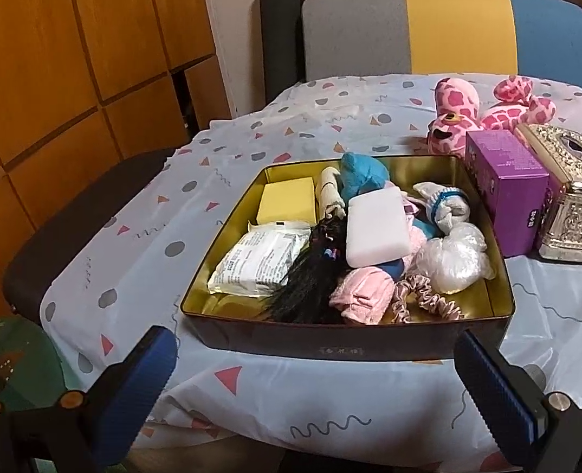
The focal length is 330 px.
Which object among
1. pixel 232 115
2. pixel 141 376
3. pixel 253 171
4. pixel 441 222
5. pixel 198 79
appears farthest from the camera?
pixel 232 115

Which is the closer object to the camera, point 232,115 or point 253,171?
point 253,171

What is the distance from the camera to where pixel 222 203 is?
52.5cm

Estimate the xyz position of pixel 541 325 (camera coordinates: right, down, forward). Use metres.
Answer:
(0.227, 0.084, 0.234)

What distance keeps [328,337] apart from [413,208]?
196 mm

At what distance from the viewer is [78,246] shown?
52.3cm

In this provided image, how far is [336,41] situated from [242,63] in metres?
0.576

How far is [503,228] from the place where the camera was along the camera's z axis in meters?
0.291

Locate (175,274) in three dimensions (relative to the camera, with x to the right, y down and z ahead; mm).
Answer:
(-146, 48, 404)

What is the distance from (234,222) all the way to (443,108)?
343mm

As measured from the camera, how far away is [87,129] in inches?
31.94

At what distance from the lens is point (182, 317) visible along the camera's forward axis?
0.341m

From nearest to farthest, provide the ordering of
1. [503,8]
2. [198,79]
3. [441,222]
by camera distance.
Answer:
[441,222], [503,8], [198,79]

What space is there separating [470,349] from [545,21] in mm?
1273

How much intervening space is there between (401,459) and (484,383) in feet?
0.631

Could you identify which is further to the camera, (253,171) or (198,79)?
(198,79)

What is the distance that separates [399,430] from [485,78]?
97.7 centimetres

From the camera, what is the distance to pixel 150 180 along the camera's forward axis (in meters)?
0.676

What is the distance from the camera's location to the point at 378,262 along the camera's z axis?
287mm

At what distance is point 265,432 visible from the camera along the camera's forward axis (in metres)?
0.259

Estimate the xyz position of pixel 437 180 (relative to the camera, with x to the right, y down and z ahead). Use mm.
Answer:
(203, -78, 429)

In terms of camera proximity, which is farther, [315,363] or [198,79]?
[198,79]

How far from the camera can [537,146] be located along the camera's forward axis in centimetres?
29.6
